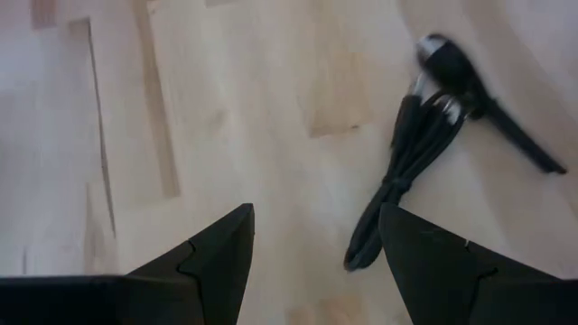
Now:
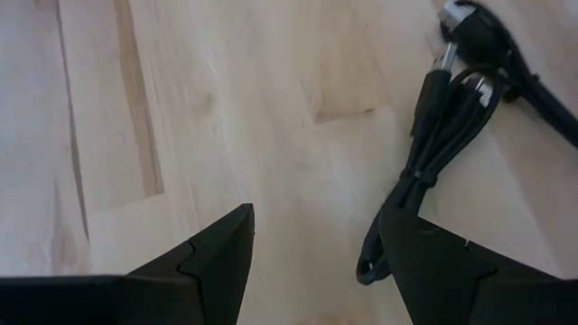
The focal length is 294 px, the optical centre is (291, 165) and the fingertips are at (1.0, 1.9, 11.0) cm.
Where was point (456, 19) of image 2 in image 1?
[428, 51]
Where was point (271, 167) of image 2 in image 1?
[272, 174]
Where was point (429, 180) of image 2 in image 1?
[405, 185]
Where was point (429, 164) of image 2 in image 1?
[405, 173]
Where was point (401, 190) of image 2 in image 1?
[382, 194]
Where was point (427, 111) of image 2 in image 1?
[404, 127]
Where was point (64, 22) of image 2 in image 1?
[96, 52]
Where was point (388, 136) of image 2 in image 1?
[371, 149]
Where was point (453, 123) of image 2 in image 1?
[425, 138]
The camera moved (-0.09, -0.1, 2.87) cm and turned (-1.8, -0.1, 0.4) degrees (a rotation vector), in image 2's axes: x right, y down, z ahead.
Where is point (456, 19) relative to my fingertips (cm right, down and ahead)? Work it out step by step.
Match in image 1: (428, 51)
Lens distortion: small
With the camera's turn undone = (428, 51) rotated by (1.8, 0.1, -0.4) degrees = (430, 39)
Disparity in x = 430 - 456 = -26 px
Pixels from centre = 430 - 291 = 139 px
Depth = (focal length · move right - pixels from centre · move ahead) / disparity = (294 · (-0.09) - 139 · 2.87) / (-26) = (-26.46 - 398.93) / (-26) = -425.39 / (-26) = 16.4 cm
Right of the camera ≈ 9.3 cm
Down from the camera ≈ -8.3 cm
Offset = (right, down, depth) - fingertips = (9.3, -8.3, 16.4) - (1.0, 1.9, 11.0) = (8.3, -10.2, 5.4) cm
Is that point where the fingertips would close? no
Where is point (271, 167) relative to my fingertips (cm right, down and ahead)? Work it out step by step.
Match in image 1: (272, 174)
Lens distortion: small
With the camera's turn undone = (272, 174) rotated by (1.8, 0.1, -0.4) degrees = (273, 165)
Disparity in x = 273 - 271 = 2 px, too small to triangulate
Estimated depth ≈ 16.1 cm
Right of the camera = (x - centre x) · depth / focal length = (271 - 291) · 16.1 / 294 = -1.1 cm
Down from the camera = (y - centre y) · depth / focal length = (167 - 165) · 16.1 / 294 = 0.1 cm
Offset = (right, down, depth) - fingertips = (-1.1, 0.1, 16.1) - (1.0, 1.9, 11.0) = (-2.1, -1.8, 5.1) cm
Is that point where the fingertips would close? no
